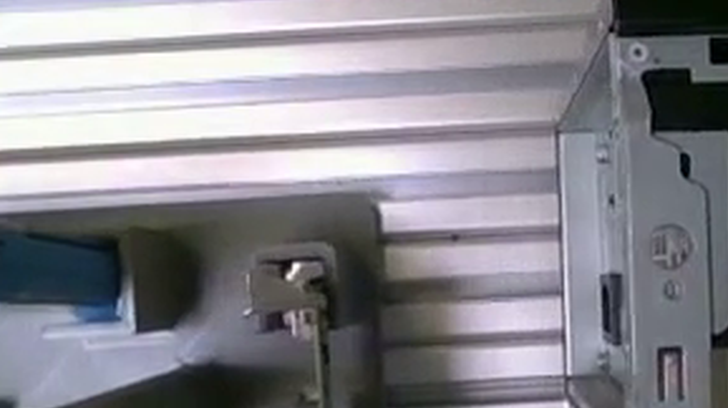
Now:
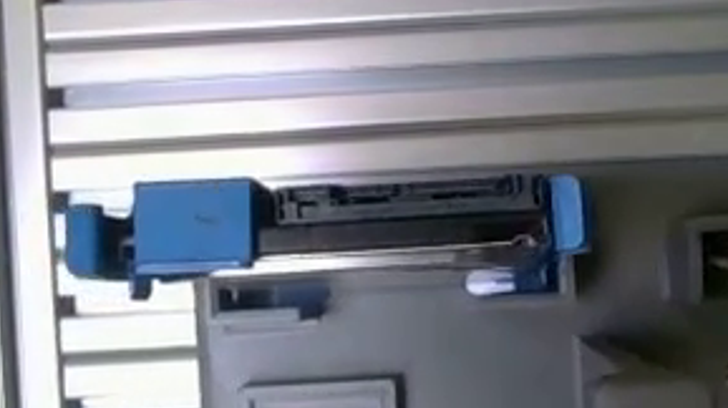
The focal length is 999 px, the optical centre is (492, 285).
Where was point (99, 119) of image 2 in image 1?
out of view
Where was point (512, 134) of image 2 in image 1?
[123, 161]
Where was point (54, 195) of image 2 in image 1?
out of view
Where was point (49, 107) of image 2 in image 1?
out of view
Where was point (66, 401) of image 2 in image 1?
out of view
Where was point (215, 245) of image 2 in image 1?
out of view
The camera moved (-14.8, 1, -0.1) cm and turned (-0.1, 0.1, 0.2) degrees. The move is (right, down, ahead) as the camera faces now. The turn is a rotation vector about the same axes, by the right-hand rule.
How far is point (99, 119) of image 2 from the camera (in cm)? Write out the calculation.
Same point in image 1: out of view, so can't triangulate
Depth: about 37.7 cm
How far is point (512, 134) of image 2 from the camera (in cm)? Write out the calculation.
Same point in image 1: (123, 161)
Lens distortion: small
With the camera's turn undone = (123, 161) rotated by (0.1, -0.1, -0.2) degrees = (121, 160)
Parallax in x = 121 - 512 = -391 px
Pixels from centre = 121 - 492 = -371 px
Depth = (focal length * move right - pixels from centre * move ahead) / parallax = (999 * (-14.8) - (-371) * (-0.1)) / (-391) = (-14785.2 - 37.1) / (-391) = -14822.3 / (-391) = 37.9 cm
